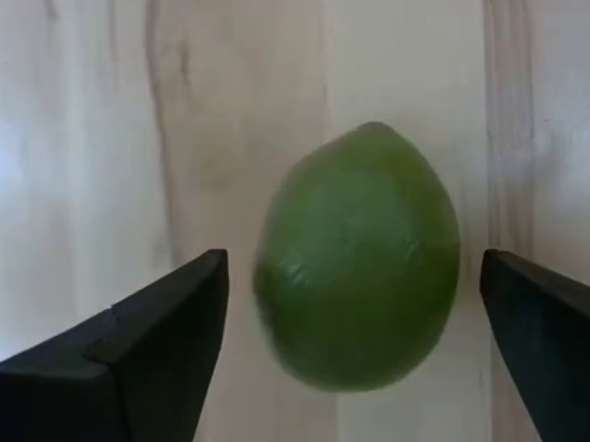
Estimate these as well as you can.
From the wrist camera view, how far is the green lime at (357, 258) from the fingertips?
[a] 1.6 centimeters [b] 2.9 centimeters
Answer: a
